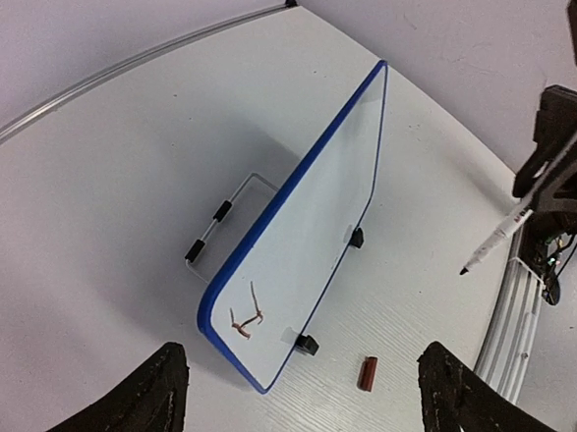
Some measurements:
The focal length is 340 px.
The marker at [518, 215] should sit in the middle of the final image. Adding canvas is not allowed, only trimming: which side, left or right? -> Left.
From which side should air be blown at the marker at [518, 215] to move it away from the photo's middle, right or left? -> Left.
